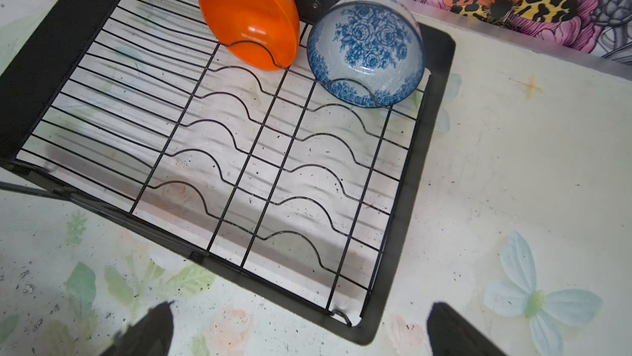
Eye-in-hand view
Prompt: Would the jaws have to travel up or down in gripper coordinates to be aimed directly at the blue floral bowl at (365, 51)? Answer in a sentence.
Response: In the gripper frame, the vertical direction toward the blue floral bowl at (365, 51) is up.

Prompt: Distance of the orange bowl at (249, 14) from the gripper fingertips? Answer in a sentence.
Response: It's 29.4 cm.

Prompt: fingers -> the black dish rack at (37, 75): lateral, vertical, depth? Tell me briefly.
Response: Should be 28.1 cm left, 4.6 cm up and 23.6 cm forward.

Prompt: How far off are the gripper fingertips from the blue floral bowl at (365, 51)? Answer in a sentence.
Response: It's 28.0 cm.

